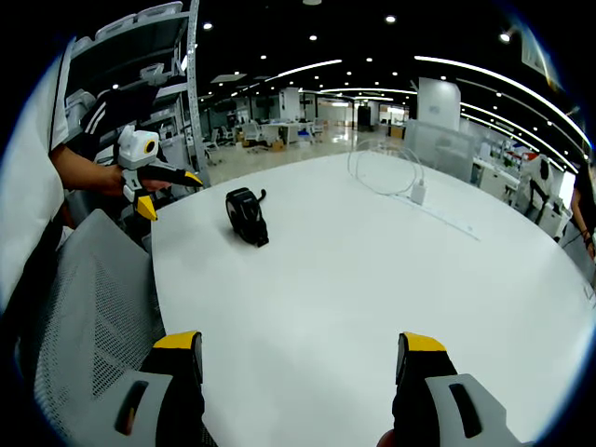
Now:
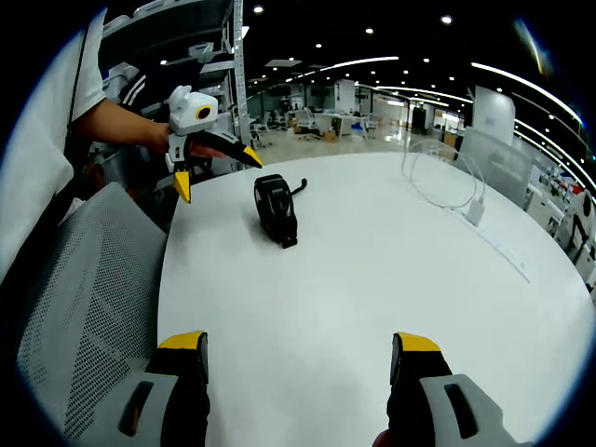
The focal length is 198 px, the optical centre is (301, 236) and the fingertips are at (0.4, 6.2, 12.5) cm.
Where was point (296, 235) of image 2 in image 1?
[267, 234]
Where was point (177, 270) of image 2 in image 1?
[168, 282]
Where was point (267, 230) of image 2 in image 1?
[241, 234]
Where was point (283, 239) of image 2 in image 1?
[257, 240]
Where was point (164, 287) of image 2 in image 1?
[161, 295]
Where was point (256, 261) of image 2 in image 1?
[235, 263]
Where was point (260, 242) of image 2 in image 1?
[236, 246]
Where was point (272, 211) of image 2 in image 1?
[245, 218]
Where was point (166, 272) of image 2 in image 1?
[159, 285]
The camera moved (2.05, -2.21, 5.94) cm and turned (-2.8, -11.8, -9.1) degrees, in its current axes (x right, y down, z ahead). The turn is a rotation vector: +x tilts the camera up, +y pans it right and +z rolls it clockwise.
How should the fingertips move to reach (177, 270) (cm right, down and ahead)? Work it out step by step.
Match in image 1: (168, 282)
Lens distortion: too large to triangulate
Depth by eye ≈ 24.7 cm
Right of the camera ≈ -18.2 cm
Down from the camera ≈ 4.9 cm
From the fingertips = (right, down, depth) - fingertips = (-18.2, 4.9, 24.7) - (0.4, 6.2, 12.5) = (-18.6, -1.3, 12.2) cm
Between the fingers? no
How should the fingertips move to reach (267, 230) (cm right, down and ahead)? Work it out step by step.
Match in image 1: (241, 234)
Lens distortion: too large to triangulate
Depth by eye ≈ 29.8 cm
Right of the camera = (x - centre x) * depth / focal length = (267 - 301) * 29.8 / 198 = -5.1 cm
Down from the camera = (y - centre y) * depth / focal length = (230 - 236) * 29.8 / 198 = -0.9 cm
From the fingertips = (right, down, depth) - fingertips = (-5.1, -0.9, 29.8) - (0.4, 6.2, 12.5) = (-5.5, -7.1, 17.3) cm
Between the fingers? no
